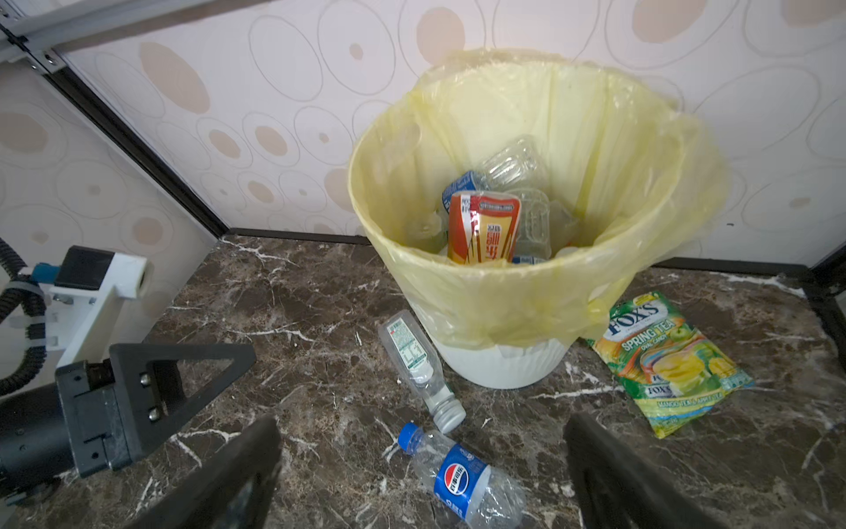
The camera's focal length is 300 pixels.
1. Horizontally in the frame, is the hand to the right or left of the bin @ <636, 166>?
left
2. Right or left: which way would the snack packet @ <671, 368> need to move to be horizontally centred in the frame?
left
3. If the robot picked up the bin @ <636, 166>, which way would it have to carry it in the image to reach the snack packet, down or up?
down
